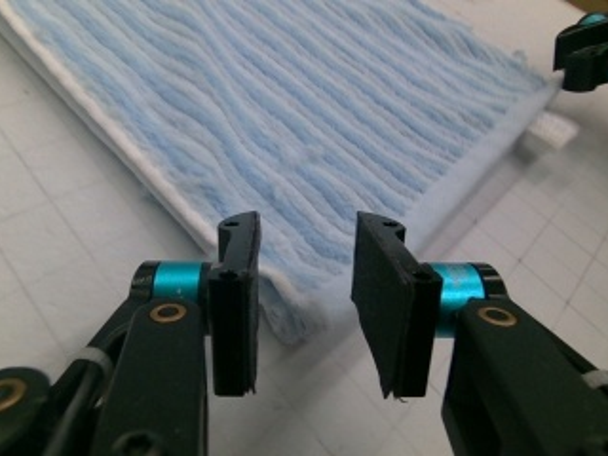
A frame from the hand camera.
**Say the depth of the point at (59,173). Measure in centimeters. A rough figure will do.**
Around 13 centimeters

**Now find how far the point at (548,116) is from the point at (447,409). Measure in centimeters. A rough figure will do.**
Around 23 centimeters

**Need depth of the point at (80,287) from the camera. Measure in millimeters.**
Around 113 millimeters

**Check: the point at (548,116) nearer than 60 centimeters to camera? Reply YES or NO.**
YES

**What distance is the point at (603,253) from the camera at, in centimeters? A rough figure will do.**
Around 21 centimeters

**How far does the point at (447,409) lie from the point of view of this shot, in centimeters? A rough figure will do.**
Around 8 centimeters

